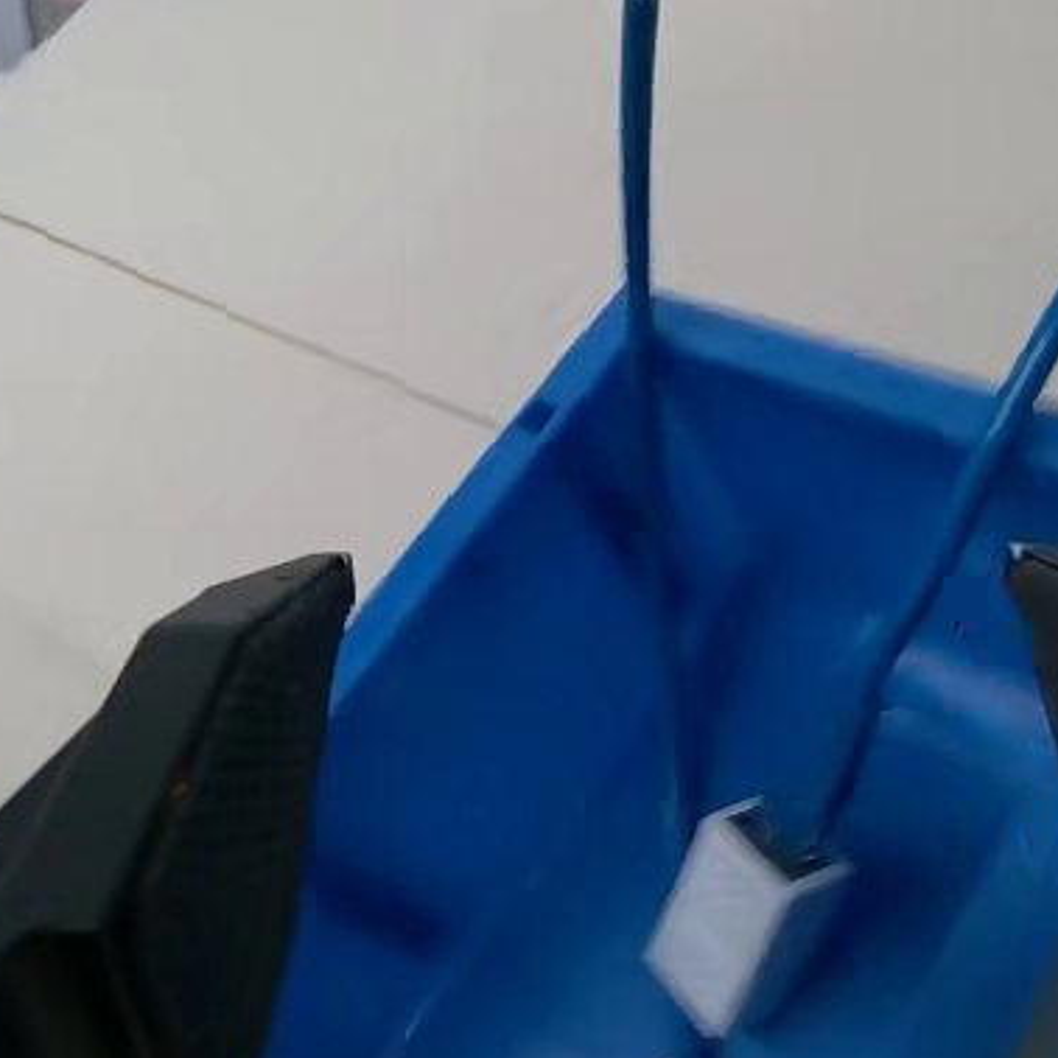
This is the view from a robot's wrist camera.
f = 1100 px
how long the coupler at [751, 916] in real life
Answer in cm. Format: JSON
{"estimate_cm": 3.5}
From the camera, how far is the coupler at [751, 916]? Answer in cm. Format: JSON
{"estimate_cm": 17.7}
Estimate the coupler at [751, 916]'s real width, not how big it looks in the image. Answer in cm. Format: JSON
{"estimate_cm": 2.4}
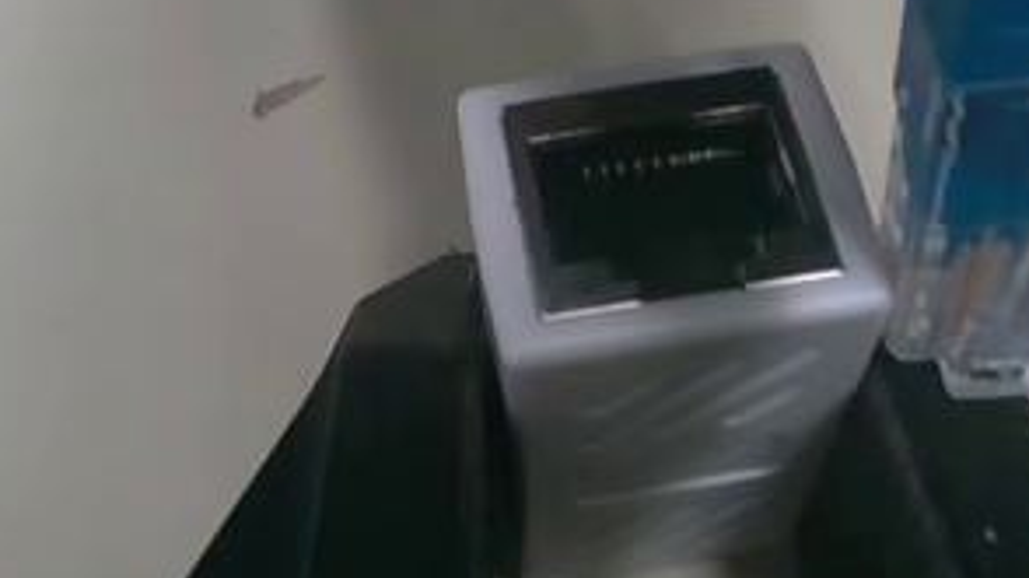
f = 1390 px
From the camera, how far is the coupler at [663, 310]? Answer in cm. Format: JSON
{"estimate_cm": 7.3}
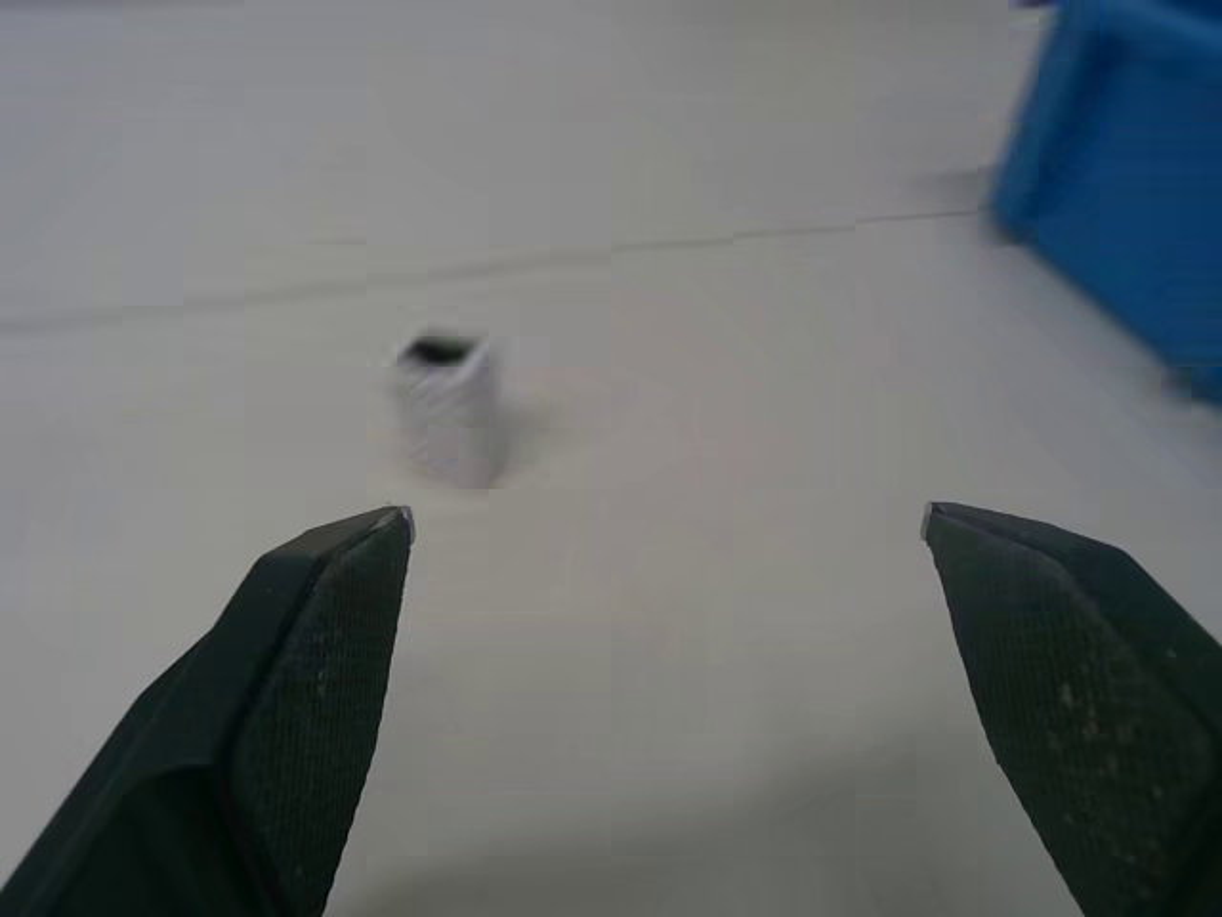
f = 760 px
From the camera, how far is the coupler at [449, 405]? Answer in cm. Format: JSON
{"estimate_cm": 16.5}
